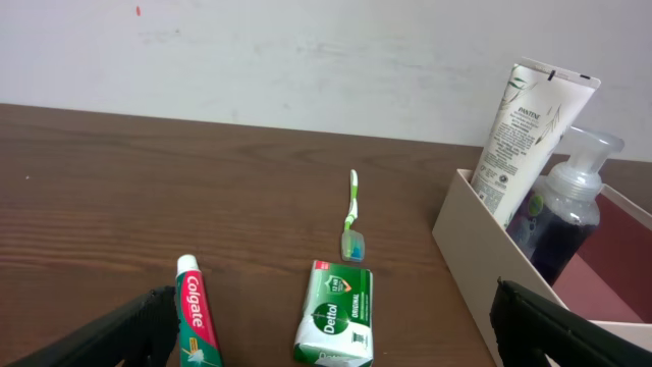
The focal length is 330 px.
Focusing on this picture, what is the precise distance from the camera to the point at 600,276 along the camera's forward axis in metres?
0.365

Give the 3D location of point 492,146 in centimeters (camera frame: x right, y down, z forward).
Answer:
(15.6, -3.6, 31.5)

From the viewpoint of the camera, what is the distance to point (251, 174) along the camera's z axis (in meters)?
0.464

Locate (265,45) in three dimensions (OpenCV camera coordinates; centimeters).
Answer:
(-10.4, -22.5, 53.4)

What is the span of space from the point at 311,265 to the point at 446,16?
1.495 feet

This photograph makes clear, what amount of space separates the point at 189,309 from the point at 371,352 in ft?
0.459

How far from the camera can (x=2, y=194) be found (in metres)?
0.361

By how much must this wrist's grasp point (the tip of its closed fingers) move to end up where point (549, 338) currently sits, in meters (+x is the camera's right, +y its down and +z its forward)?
(0.049, 0.000, -0.024)

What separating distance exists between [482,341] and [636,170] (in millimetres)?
660

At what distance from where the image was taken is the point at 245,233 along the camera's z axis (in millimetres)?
360

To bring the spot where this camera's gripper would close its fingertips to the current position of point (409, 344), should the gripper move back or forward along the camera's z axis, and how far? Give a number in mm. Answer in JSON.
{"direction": "forward", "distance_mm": 178}

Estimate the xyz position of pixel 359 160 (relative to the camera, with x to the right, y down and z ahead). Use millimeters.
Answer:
(49, -39, 547)

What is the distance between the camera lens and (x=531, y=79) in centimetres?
28.1

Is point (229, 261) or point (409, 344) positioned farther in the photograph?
point (229, 261)

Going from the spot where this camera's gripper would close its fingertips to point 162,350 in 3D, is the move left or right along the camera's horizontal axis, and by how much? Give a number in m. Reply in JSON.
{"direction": "left", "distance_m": 0.043}

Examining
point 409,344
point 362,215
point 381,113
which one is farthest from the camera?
point 381,113

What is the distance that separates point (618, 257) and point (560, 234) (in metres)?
0.108

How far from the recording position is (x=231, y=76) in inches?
21.94

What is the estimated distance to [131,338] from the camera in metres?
0.074

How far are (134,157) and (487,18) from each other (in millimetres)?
587

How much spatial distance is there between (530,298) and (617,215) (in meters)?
0.372

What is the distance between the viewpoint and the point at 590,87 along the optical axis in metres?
0.260

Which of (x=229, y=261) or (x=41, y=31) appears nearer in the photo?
(x=229, y=261)

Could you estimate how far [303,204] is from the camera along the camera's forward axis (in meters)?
0.421

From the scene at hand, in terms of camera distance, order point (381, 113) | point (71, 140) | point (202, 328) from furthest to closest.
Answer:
point (381, 113), point (71, 140), point (202, 328)

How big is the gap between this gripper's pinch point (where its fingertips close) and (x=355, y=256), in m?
0.255

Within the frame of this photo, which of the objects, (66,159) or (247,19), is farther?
(247,19)
